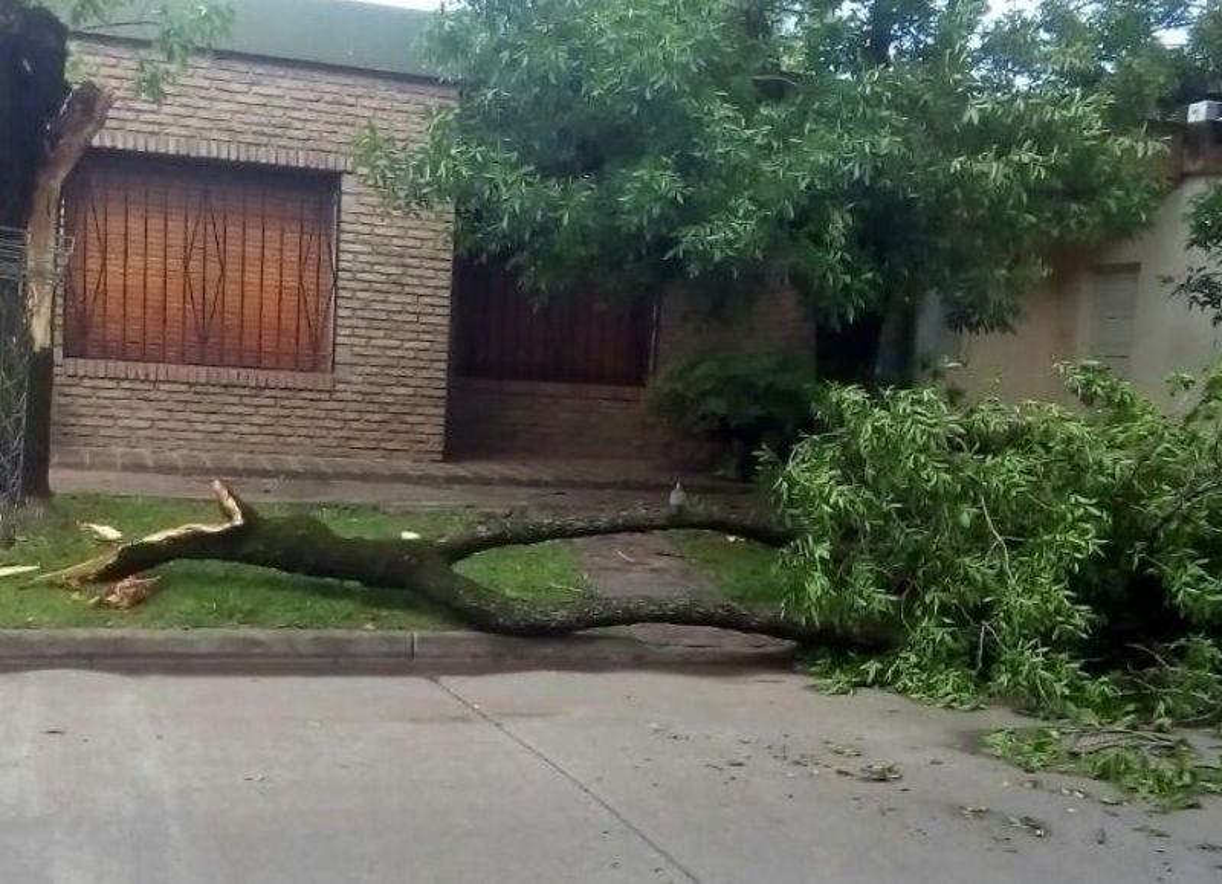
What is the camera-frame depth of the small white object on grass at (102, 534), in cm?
980.5
